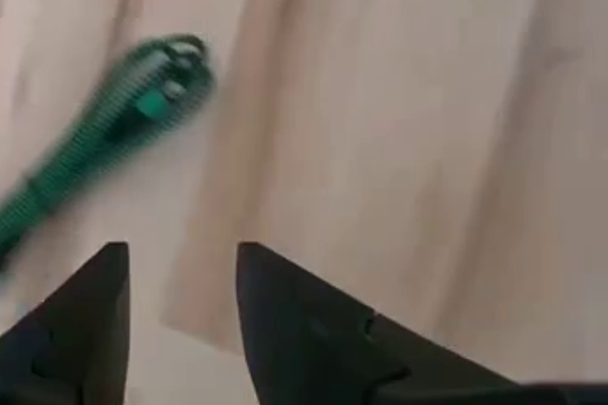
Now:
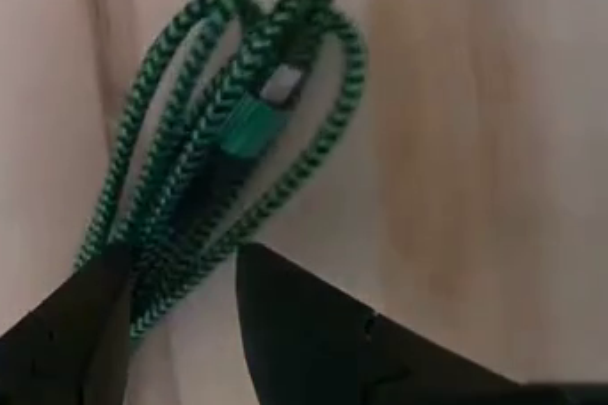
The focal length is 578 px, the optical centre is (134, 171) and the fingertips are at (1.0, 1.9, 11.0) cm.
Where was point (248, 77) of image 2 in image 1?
[159, 87]
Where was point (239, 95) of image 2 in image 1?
[150, 89]
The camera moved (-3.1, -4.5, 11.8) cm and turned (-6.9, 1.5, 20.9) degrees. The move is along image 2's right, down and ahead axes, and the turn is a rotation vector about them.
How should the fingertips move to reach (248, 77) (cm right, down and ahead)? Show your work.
Match in image 1: (159, 87)
Lens distortion: small
Corrected for the turn = (159, 87) rotated by (6.9, -1.5, -20.9) degrees = (99, 15)
Parallax in x = 99 - 248 = -149 px
Pixels from centre = 99 - 134 = -35 px
Depth = (focal length * move right - pixels from centre * move ahead) / parallax = (578 * (-3.1) - (-35) * 11.8) / (-149) = (-1791.8 - (-413)) / (-149) = -1378.8 / (-149) = 9.3 cm
Right of the camera = (x - centre x) * depth / focal length = (248 - 134) * 9.3 / 578 = 1.8 cm
Down from the camera = (y - centre y) * depth / focal length = (77 - 171) * 9.3 / 578 = -1.5 cm
From the fingertips = (right, down, depth) - fingertips = (1.8, -1.5, 9.3) - (1.0, 1.9, 11.0) = (0.8, -3.4, -1.7) cm
Between the fingers? no
